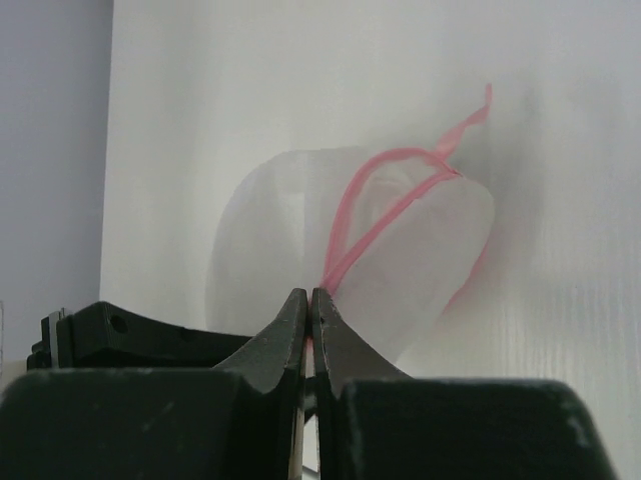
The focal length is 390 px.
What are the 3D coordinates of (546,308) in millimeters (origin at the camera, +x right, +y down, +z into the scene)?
(145, 42, 250)

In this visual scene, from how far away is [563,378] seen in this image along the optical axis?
242mm

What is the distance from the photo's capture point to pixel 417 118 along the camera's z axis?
0.312 meters

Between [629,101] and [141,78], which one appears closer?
[629,101]

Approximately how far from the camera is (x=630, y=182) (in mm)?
225

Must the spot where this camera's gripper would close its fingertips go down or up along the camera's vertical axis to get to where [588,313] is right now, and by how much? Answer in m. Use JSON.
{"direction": "down", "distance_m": 0.022}

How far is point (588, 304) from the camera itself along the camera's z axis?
235mm

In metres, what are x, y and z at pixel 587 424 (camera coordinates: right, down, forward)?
(0.022, 0.015, 0.033)

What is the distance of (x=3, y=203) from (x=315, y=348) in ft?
2.423

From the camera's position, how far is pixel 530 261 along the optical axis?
0.842 ft

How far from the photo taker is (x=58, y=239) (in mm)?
683

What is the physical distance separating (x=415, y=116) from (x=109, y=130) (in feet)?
1.871

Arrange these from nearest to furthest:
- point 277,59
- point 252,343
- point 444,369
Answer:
point 252,343 → point 444,369 → point 277,59

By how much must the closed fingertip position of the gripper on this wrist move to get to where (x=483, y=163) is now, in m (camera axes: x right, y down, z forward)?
(0.120, -0.077, 0.129)

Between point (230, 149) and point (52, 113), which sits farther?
point (52, 113)

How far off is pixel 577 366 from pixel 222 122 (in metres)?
0.422

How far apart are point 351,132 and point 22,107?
60.9 cm

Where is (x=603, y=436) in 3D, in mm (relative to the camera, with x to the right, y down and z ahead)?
(166, 114, 228)

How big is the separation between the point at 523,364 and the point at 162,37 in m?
0.615

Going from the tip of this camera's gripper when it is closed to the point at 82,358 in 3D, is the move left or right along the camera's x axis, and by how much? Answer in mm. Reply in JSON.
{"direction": "left", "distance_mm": 82}

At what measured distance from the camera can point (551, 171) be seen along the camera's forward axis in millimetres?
251

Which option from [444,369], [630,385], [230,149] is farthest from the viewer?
[230,149]

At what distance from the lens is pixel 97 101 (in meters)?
0.731

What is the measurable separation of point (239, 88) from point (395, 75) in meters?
0.204

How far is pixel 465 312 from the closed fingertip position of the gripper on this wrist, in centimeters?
17.4

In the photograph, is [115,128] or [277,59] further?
[115,128]

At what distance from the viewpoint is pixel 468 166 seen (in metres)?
0.284
